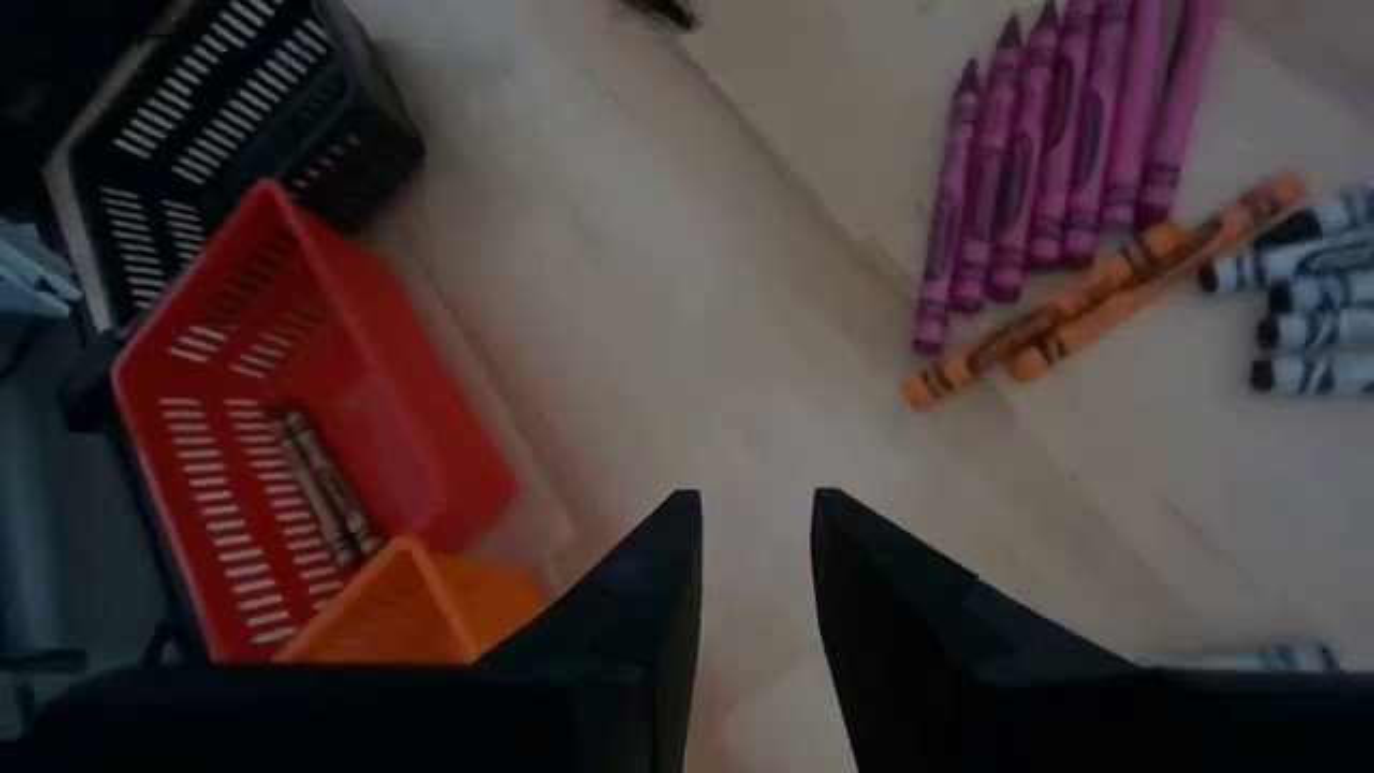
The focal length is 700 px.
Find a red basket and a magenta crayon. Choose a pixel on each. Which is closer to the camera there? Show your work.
Red basket: at (284, 325), depth ≈ 30.3 cm
Magenta crayon: at (952, 202), depth ≈ 21.0 cm
Comparison: 21.0 < 30.3
Closer: magenta crayon
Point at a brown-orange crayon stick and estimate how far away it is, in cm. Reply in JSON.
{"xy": [1252, 213], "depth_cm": 18.0}
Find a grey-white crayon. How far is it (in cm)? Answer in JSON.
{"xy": [1252, 269], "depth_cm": 17.8}
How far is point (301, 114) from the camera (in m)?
0.334
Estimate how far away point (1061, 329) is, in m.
0.194
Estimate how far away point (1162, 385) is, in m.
0.188
